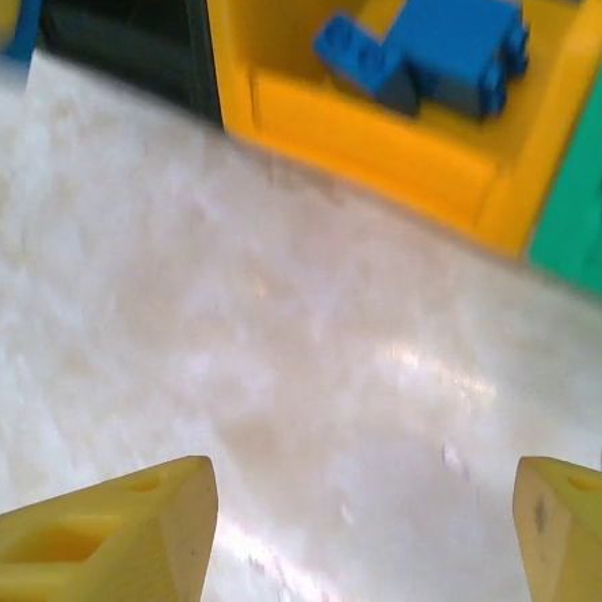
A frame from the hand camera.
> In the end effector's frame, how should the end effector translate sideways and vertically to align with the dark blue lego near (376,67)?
0.2 inches right; 2.4 inches up
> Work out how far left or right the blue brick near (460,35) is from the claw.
1.3 inches right
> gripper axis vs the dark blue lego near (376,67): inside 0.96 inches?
No
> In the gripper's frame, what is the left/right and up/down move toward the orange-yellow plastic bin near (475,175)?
1.3 inches right; 1.3 inches up
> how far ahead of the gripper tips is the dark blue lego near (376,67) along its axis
About 4.8 inches
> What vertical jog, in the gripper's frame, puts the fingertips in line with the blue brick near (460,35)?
2.7 inches up
